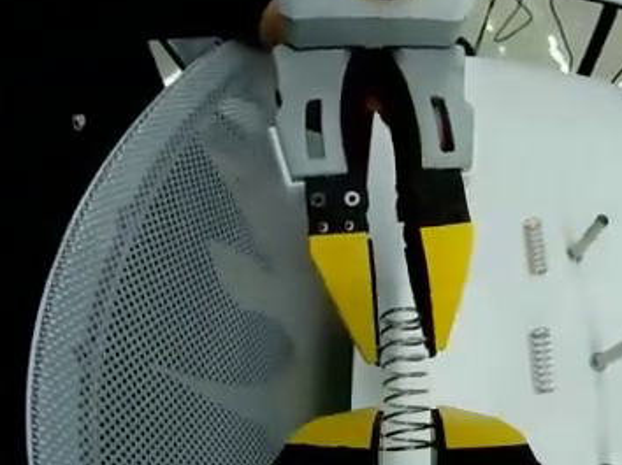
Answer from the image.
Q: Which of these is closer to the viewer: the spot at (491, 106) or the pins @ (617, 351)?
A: pins @ (617, 351)
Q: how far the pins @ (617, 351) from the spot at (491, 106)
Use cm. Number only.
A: 32.4
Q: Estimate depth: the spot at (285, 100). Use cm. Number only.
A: 13.9
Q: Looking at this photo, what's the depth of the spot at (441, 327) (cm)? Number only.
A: 12.3
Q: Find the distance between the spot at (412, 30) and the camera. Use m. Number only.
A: 0.126
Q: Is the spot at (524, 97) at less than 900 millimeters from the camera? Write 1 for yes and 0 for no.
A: 1
